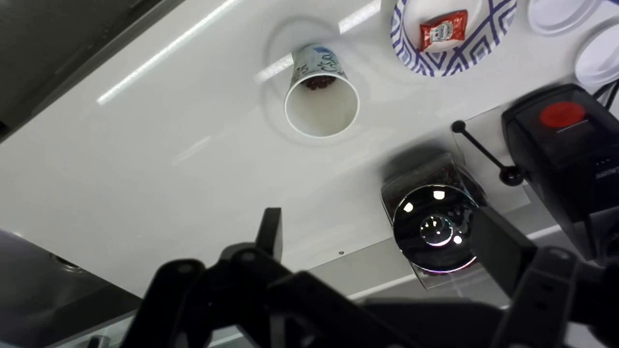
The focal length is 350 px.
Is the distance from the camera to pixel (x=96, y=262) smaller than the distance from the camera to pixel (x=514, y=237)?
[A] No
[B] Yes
[A]
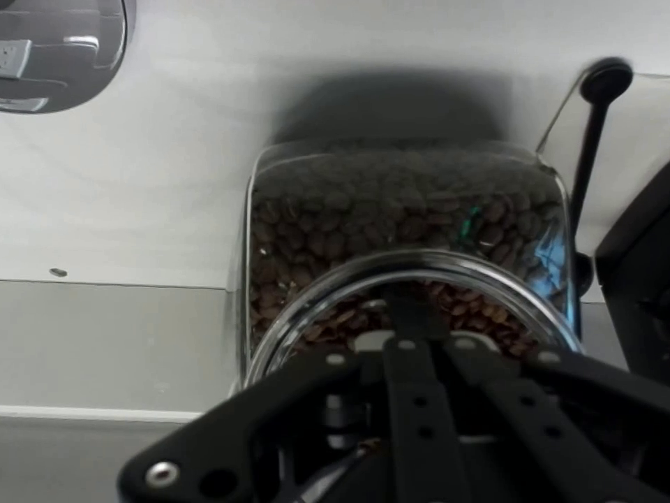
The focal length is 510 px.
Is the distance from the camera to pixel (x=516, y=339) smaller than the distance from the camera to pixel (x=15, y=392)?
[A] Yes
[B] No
[A]
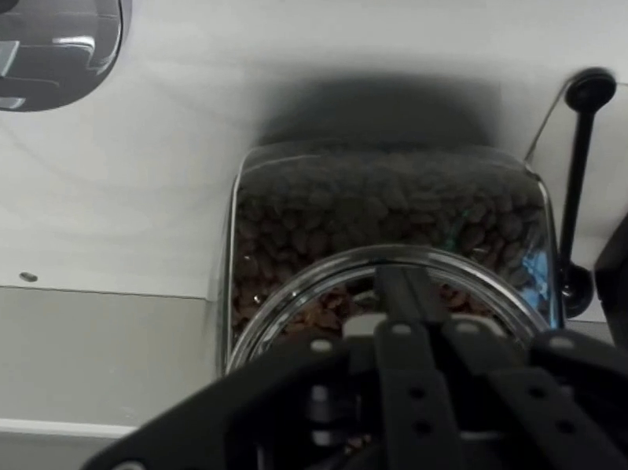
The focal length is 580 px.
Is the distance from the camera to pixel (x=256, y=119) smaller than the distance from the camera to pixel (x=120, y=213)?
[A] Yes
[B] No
[A]
